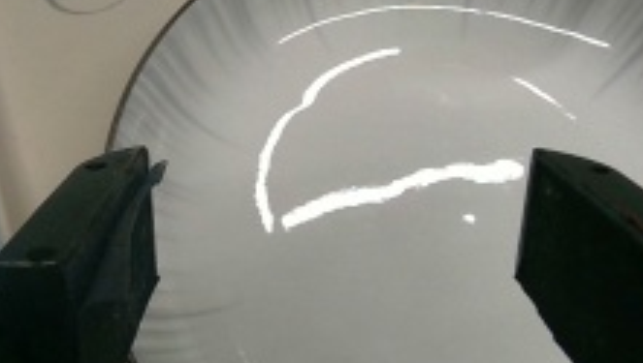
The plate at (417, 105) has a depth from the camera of 19.9 centimetres.
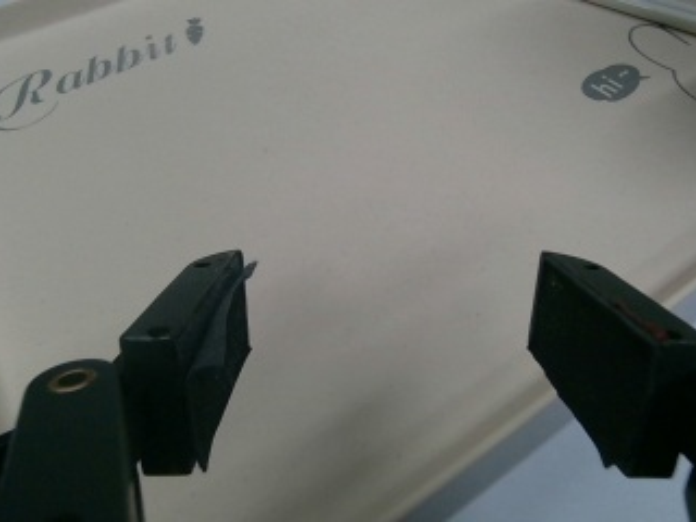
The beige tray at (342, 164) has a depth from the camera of 18.4 centimetres.
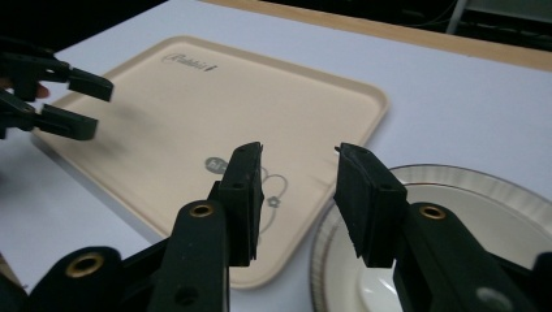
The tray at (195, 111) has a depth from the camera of 35.0 centimetres.
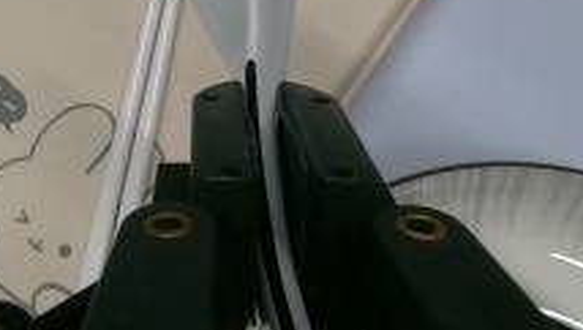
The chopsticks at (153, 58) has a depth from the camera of 22.1 centimetres.
